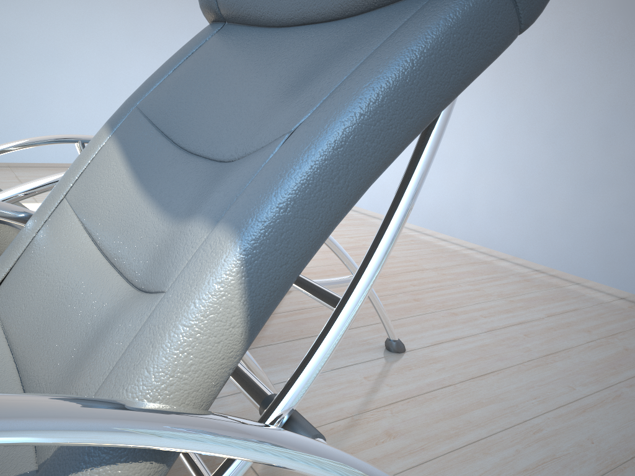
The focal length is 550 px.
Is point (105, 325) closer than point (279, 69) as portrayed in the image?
Yes

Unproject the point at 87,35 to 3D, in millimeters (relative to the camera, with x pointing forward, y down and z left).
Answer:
(5544, -2048, 2316)

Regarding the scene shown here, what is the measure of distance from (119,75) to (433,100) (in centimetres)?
592

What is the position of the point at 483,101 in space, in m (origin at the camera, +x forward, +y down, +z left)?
(3.48, -0.86, -1.05)

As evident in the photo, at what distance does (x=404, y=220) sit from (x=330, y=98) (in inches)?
5.9

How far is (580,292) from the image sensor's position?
9.47 feet

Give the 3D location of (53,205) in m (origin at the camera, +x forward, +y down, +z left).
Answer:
(0.94, -0.06, 0.45)

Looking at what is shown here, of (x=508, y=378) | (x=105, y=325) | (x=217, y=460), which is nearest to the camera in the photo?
(x=105, y=325)

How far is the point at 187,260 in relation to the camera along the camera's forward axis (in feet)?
1.76

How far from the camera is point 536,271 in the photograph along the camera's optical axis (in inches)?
127

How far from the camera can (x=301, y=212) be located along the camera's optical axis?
491 millimetres

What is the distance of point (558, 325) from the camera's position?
7.82ft

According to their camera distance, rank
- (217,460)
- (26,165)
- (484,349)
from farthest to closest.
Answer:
(26,165), (484,349), (217,460)

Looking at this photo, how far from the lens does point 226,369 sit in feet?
1.62

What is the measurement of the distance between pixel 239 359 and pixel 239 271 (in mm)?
86

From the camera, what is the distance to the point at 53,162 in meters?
5.65

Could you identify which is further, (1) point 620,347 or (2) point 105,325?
(1) point 620,347

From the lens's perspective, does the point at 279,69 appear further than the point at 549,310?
No

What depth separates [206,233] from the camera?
1.77 ft

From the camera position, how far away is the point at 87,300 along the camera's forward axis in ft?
2.40

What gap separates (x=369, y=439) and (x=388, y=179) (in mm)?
3013

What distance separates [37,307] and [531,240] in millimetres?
2969

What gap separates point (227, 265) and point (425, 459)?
1.11 metres
